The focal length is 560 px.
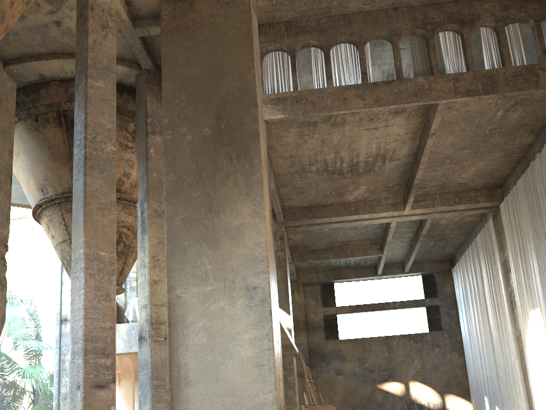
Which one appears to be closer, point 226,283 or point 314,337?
point 226,283

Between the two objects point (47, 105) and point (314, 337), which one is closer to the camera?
point (47, 105)

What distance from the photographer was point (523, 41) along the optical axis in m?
18.0

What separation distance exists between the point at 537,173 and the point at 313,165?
6778mm

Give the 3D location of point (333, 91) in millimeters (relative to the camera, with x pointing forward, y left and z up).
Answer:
(14430, -1519, 2774)

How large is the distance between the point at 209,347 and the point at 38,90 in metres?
4.97

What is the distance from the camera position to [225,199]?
610 centimetres

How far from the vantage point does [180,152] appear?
20.9 ft

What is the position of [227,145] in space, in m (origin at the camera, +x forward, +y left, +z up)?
(6.35, 0.50, 0.64)

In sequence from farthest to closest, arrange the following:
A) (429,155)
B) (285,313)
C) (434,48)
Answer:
1. (285,313)
2. (429,155)
3. (434,48)

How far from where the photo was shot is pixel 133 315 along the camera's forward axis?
545 inches

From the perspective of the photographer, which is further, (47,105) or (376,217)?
(376,217)

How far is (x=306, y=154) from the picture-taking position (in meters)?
17.4

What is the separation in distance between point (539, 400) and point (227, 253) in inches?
615

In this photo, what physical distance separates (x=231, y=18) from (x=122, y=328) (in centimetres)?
859

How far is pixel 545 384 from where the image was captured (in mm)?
16559

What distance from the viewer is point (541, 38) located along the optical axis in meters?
14.3

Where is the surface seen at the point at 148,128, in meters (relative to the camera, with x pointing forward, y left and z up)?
(7.84, 1.67, 1.00)

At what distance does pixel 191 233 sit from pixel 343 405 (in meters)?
23.7

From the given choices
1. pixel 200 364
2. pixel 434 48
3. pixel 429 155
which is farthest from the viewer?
pixel 429 155

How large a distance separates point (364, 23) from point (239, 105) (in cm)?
962

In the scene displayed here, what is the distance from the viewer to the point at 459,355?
90.0ft

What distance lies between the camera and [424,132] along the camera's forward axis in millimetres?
16269
